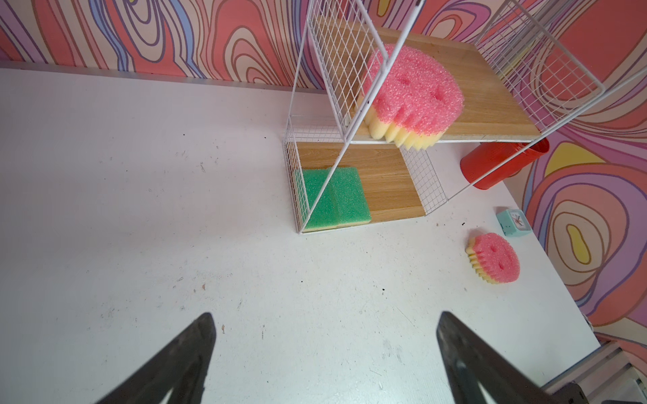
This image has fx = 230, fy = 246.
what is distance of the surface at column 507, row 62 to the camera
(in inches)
Approximately 27.1 inches
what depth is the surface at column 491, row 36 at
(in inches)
Approximately 25.3 inches
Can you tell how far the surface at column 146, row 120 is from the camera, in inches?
Approximately 16.8 inches
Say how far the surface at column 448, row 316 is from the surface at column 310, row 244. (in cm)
Approximately 33.4 centimeters
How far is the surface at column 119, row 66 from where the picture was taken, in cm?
Approximately 47.0 centimeters
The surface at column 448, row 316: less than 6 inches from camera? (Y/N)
Y
